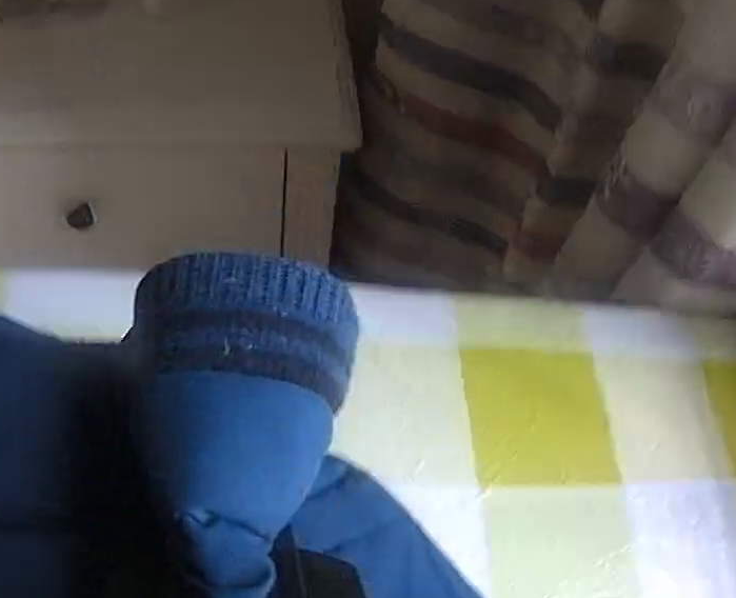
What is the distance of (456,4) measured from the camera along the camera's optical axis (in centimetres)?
54.5

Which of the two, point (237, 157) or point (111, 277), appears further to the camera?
point (237, 157)

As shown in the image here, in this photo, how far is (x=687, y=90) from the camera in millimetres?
239

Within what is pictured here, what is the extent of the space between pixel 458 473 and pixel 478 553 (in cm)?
2.8

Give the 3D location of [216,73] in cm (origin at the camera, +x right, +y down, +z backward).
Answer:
(-14.0, -22.3, -60.2)

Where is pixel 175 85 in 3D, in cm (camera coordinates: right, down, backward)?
(-17.6, -20.6, -58.0)

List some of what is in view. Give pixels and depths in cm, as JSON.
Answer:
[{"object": "checked sheet", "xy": [662, 499], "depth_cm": 21.4}]

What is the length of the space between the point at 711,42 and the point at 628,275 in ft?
0.380

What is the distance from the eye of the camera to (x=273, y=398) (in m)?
0.104

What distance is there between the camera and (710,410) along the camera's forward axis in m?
0.244

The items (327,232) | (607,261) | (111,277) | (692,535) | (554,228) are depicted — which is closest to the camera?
(692,535)

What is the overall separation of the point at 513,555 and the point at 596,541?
32 millimetres

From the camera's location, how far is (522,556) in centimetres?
19.2

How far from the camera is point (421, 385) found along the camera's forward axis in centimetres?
22.7

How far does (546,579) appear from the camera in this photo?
18.8 centimetres

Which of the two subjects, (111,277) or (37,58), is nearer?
(111,277)

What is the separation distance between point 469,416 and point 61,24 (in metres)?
0.676

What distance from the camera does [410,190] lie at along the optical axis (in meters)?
0.675
